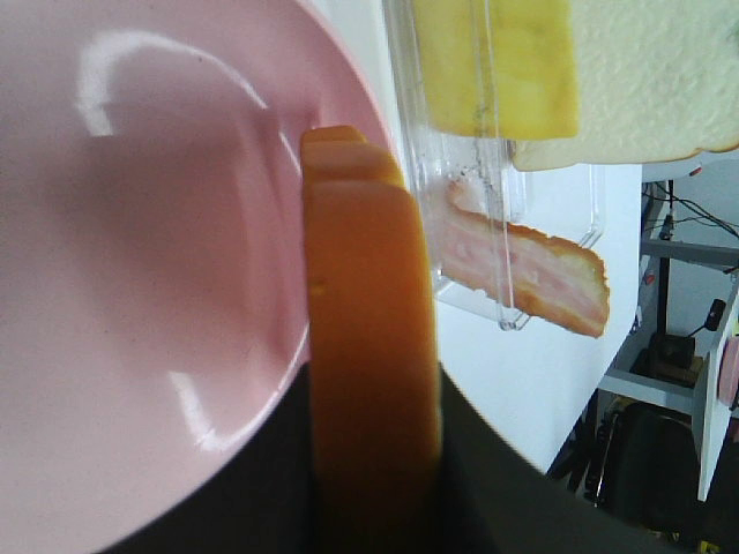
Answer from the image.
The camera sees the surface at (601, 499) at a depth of 229 cm.
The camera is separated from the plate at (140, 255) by 17 cm.
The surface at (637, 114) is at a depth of 30 cm.
